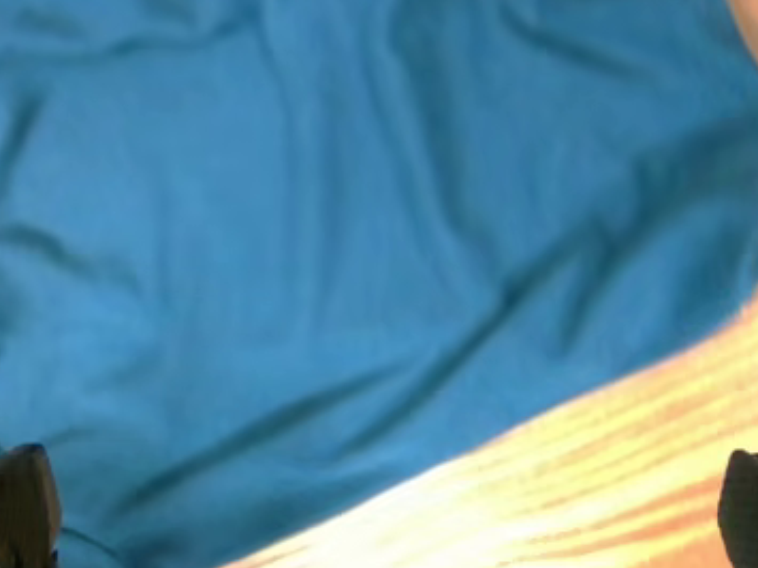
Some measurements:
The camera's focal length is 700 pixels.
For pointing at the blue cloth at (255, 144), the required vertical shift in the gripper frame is down.
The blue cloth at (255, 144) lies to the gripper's left.
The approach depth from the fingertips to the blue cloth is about 11.8 inches.
